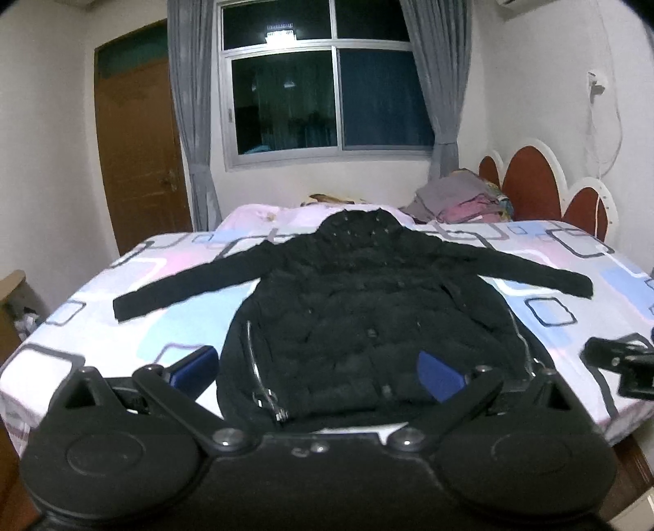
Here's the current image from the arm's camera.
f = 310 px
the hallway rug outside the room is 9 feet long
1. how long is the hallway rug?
9 feet
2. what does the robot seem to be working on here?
probably folding a jacket
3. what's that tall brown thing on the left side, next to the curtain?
a wooden door
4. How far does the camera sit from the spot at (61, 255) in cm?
164.3 centimetres
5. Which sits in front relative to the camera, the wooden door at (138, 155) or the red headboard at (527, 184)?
the red headboard
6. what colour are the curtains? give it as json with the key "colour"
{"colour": "grey"}
